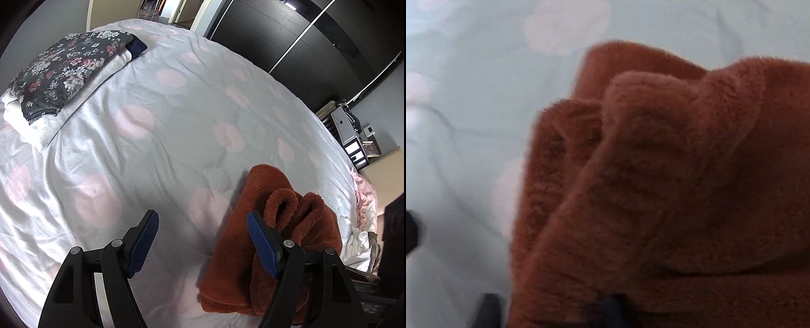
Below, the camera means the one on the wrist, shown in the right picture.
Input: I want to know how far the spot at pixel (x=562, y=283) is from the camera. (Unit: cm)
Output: 9.6 cm or so.
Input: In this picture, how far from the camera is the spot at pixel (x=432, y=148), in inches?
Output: I'd say 11.4 in.
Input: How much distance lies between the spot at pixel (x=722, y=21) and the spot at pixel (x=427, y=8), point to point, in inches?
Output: Best guess: 13.7 in.
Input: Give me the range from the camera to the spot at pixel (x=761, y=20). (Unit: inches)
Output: I'd estimate 10.6 in.
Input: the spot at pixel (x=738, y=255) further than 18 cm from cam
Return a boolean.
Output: False
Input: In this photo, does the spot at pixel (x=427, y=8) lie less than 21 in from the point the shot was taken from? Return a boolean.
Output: True
